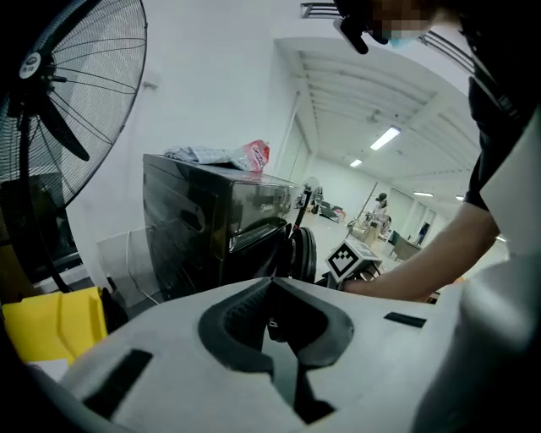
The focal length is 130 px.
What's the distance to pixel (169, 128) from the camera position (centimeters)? 54.3
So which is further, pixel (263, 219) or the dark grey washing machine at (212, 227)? pixel (263, 219)
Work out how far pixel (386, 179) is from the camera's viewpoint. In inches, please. 174.7
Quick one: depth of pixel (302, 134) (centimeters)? 335.6
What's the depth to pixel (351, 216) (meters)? 5.160
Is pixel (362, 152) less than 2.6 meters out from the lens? no
